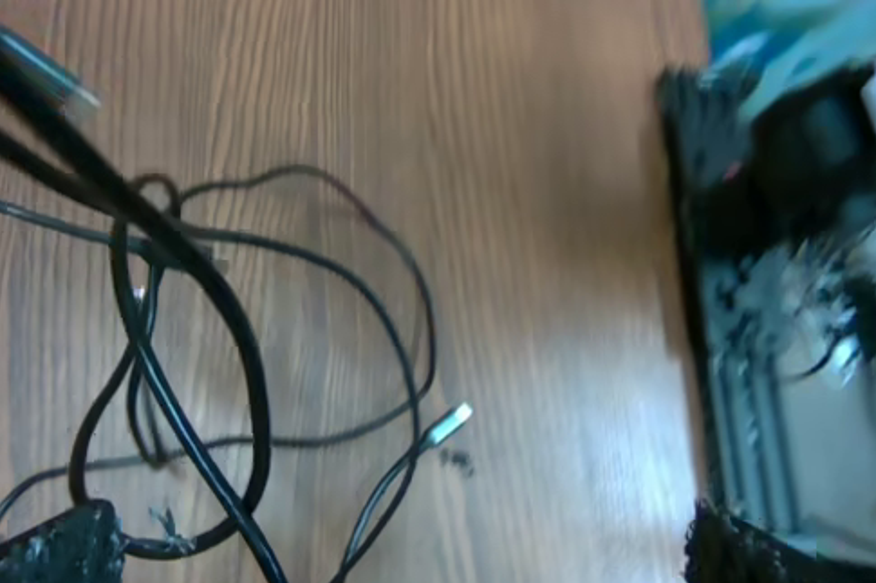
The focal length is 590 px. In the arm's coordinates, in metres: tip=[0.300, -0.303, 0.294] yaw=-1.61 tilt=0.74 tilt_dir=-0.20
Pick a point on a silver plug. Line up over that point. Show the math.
Silver plug: pixel (448, 428)
Spot straight below the gripper: (343, 498)
Offset right in the picture ~ 0.070 m
Offset up in the picture ~ 0.048 m
Picture right, in the arm's axes = (cos(yaw), sin(yaw)) = (cos(-1.61), sin(-1.61)) = (-0.039, -0.999)
Picture up, in the arm's axes = (-sin(yaw), cos(yaw)) = (0.999, -0.039)
Move = offset right * picture right + offset up * picture up = 0.070 * (-0.039, -0.999) + 0.048 * (0.999, -0.039) = (0.045, -0.072) m
Goal = tip + move = (0.300, -0.303) + (0.045, -0.072) = (0.345, -0.375) m
Length of the move = sqrt(0.045**2 + (-0.072)**2) = 0.085 m
Lined up before the move (within 0.02 m)? 0.085 >= 0.02, so no
